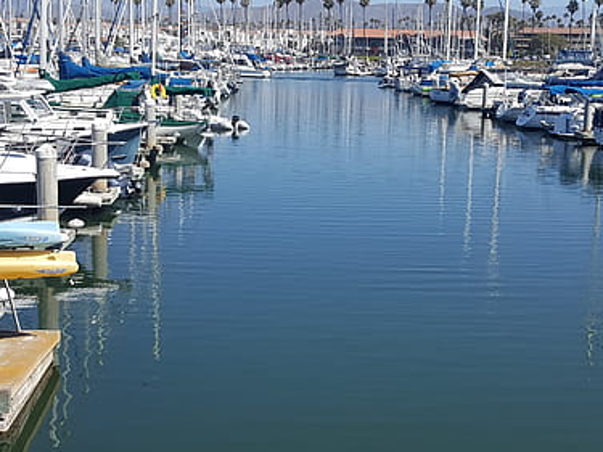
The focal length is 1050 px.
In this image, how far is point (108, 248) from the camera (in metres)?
23.1

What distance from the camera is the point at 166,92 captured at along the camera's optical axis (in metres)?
45.6

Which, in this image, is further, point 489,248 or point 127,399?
point 489,248

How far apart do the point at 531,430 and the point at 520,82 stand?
62557 mm

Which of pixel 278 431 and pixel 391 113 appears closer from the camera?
pixel 278 431

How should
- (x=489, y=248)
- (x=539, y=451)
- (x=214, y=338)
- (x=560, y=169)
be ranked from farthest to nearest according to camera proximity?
(x=560, y=169) > (x=489, y=248) > (x=214, y=338) > (x=539, y=451)

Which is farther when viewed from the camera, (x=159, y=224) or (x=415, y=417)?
(x=159, y=224)

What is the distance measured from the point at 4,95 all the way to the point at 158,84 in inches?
653

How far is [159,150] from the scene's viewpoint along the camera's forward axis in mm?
38348

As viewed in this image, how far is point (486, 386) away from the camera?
14.0 metres

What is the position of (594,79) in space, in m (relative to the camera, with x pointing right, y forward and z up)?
(16.68, 59.17, 8.33)

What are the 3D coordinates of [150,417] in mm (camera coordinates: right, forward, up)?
(-1821, 12976, -2307)

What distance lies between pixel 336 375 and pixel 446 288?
17.8ft

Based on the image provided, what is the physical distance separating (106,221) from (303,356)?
474 inches

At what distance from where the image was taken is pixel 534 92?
63.4 m

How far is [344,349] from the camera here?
15580mm

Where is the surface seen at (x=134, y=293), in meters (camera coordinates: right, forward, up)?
(-2.97, 19.02, -1.20)

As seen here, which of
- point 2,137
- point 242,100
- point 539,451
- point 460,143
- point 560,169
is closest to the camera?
point 539,451

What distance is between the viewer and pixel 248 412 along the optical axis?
13.1 metres

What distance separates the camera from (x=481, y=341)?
16.0m

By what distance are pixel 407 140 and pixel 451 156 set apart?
297 inches

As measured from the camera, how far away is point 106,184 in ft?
90.3

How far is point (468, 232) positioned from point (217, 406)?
13.3 metres
